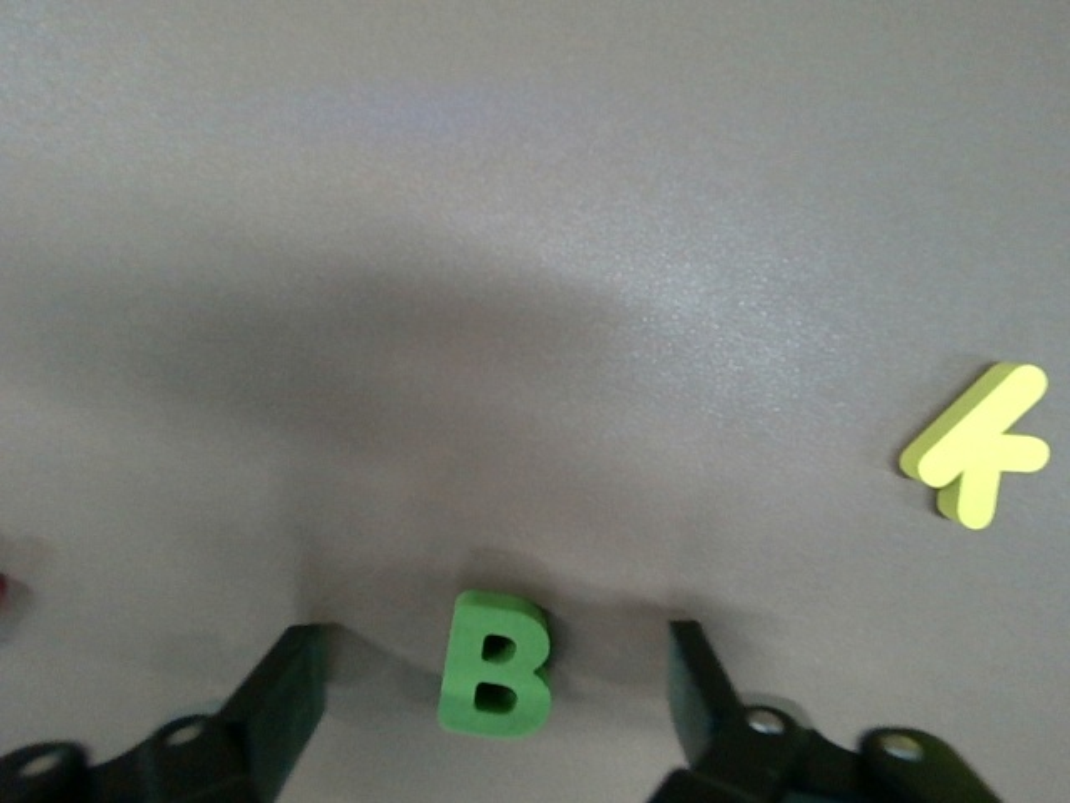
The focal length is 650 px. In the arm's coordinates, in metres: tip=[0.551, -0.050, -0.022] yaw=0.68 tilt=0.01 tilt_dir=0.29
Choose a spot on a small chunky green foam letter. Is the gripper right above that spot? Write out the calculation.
Small chunky green foam letter: at (495, 690)
Spot straight below the gripper: (495, 640)
Offset right in the image ≈ 0.000 m
Offset up in the image ≈ -0.004 m
Image right, in the arm's axes = (cos(yaw), sin(yaw)) = (cos(0.68), sin(0.68)) = (0.778, 0.629)
Image up, in the arm's axes = (-sin(yaw), cos(yaw)) = (-0.629, 0.778)
Move = offset right · image right + offset up · image up = 0.000 · (0.778, 0.629) + (-0.004) · (-0.629, 0.778) = (0.003, -0.003) m
Target = tip + move = (0.551, -0.050) + (0.003, -0.003) = (0.554, -0.053) m
Distance to move = √(0.003² + (-0.003)²) = 0.004 m
Lined up (within 0.02 m)? 0.004 < 0.02, so yes
